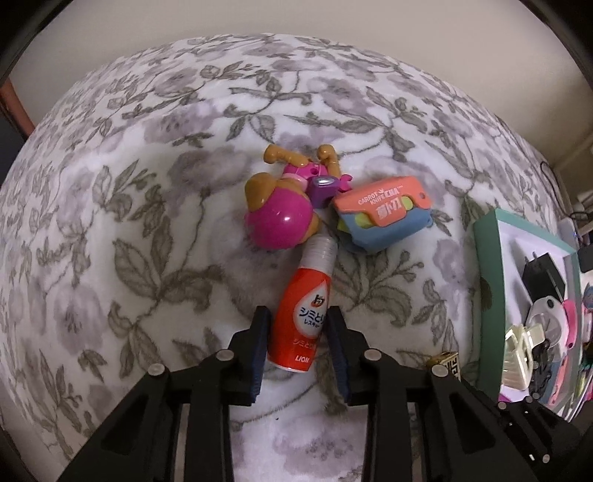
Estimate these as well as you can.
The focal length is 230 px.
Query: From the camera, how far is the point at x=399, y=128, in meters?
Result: Roughly 0.178 meters.
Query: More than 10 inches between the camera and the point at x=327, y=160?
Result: No.
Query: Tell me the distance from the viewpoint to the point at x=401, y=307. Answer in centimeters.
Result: That's 13.0 centimeters.
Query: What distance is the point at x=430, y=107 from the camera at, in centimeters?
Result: Its depth is about 20.1 centimeters.
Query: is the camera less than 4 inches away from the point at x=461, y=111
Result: No.
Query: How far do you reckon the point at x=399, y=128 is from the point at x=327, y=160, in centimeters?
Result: I'd say 11.0 centimeters.
